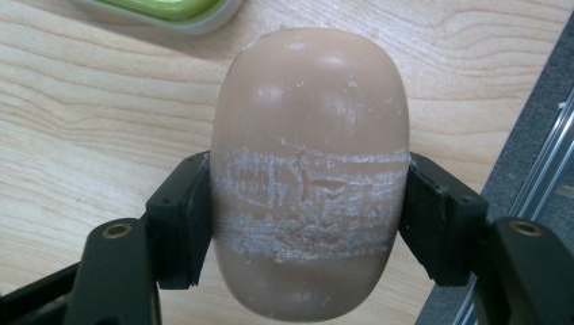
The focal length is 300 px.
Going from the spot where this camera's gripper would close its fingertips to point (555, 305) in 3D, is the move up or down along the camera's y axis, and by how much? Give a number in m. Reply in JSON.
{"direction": "down", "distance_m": 0.017}

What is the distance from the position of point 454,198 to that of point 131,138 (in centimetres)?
14.0

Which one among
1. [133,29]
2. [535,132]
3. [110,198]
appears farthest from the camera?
[535,132]

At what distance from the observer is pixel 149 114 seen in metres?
0.142

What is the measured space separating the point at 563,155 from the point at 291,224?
1.061 metres

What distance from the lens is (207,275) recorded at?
163 millimetres

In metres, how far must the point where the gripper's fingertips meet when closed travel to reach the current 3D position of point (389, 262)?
0.083

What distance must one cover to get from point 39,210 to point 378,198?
173 millimetres

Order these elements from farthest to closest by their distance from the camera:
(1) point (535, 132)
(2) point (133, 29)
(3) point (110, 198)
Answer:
(1) point (535, 132), (3) point (110, 198), (2) point (133, 29)

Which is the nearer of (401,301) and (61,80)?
(61,80)

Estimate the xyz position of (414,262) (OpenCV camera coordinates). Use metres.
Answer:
(0.070, 0.055, 0.161)

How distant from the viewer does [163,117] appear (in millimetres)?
142

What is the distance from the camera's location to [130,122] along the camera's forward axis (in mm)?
143

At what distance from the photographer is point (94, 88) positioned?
13.9cm

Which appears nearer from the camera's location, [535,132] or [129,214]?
[129,214]

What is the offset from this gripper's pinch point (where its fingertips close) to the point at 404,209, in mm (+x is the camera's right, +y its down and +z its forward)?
(27, 8, -23)

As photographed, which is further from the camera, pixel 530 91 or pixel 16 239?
pixel 16 239

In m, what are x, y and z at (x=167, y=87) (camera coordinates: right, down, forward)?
(-0.056, -0.035, 0.139)

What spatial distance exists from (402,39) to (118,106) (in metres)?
0.137

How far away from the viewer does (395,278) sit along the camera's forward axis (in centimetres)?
16.3

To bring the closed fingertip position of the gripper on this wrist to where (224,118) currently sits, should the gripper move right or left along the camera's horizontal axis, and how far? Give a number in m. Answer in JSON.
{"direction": "left", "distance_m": 0.025}

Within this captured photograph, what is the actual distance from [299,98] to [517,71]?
125 millimetres

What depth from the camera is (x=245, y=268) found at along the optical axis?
0.082 meters

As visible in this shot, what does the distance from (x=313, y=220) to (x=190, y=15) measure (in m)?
0.080

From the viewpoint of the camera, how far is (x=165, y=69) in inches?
5.37

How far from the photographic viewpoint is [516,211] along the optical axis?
0.853 meters

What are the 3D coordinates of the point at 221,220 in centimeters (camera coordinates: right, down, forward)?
(-1.8, 1.6, 8.3)
